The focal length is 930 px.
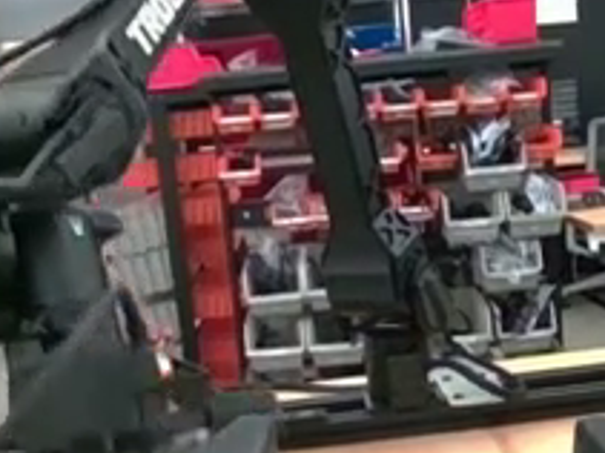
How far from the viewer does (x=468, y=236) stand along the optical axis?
2.27m

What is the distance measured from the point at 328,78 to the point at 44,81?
24.7 centimetres

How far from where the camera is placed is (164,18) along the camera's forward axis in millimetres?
535

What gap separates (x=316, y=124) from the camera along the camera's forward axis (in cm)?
69.2

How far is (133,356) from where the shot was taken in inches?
16.79

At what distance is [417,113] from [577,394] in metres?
1.60

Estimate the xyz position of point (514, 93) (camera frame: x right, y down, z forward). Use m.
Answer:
(0.526, -0.326, 2.306)

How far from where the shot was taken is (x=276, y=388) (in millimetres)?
848

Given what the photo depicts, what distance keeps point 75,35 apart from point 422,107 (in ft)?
5.96

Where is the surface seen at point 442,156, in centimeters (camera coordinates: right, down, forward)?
(34.6, -16.9, 228.5)

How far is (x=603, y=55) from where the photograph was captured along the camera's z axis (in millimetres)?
4806

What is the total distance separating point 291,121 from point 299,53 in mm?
1692

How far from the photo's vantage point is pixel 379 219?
28.08 inches

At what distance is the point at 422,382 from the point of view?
0.74 m

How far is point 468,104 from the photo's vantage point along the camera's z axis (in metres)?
2.28

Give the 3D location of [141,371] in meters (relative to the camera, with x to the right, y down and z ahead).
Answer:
(-0.073, 0.067, 0.427)
